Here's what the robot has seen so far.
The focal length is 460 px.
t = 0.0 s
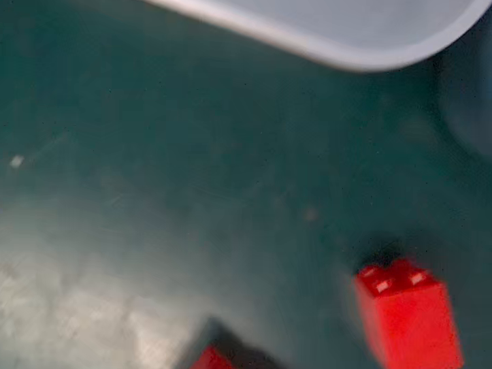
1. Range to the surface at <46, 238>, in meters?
0.249m.
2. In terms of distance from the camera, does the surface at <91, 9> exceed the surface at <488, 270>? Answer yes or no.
No.
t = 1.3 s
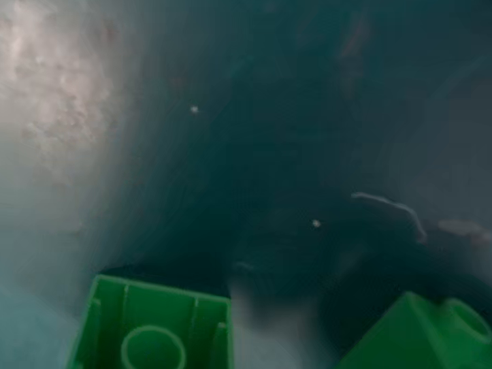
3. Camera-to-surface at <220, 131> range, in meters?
0.088m.
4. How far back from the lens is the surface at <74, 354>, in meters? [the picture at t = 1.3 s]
0.081m.
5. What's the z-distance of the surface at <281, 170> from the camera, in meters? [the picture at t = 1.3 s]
0.093m.
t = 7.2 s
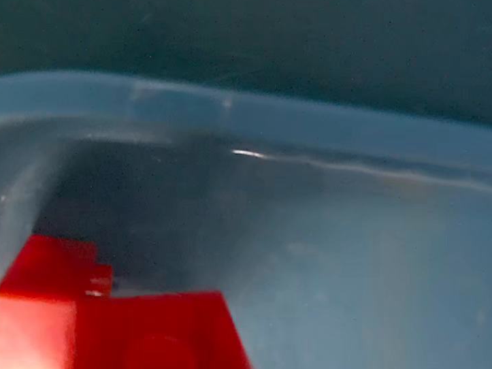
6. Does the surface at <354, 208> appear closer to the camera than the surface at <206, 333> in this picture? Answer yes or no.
No.
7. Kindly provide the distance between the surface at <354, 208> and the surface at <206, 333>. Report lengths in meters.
0.064m.
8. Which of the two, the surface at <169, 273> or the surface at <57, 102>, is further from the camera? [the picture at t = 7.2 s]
The surface at <169, 273>.
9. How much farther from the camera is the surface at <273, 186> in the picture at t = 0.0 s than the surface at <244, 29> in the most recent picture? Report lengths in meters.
0.137m.
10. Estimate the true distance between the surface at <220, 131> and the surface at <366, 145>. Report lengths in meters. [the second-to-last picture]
0.027m.
